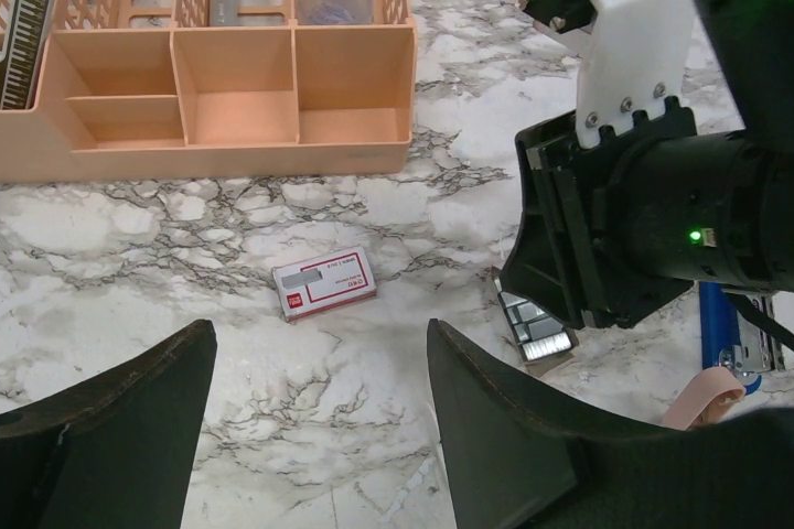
Along the approach axis, how far is the orange desk organizer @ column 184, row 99 ahead of the jaws, in centimeters? Leave out the unit. -> 22.5
